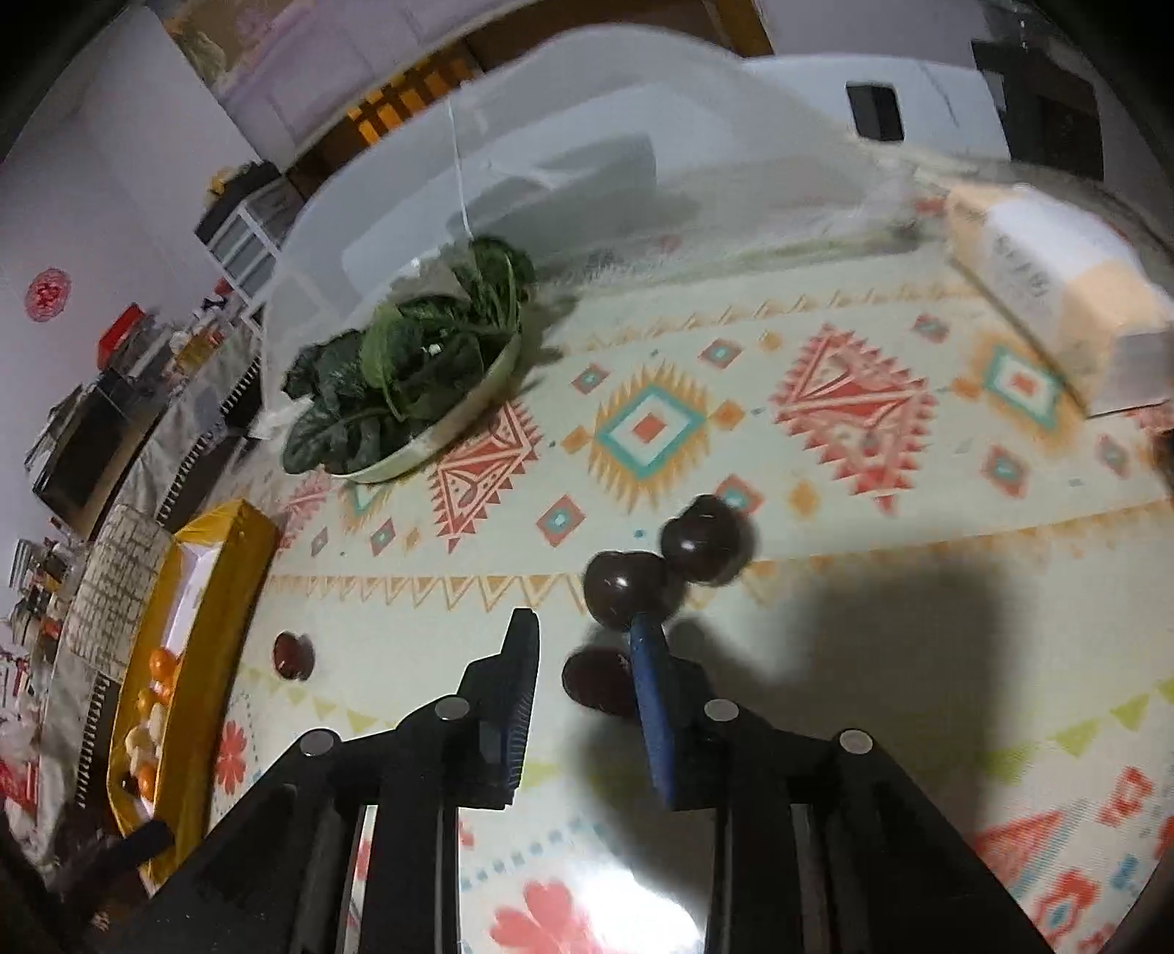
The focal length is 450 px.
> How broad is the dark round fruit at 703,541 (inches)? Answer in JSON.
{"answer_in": 1.0}
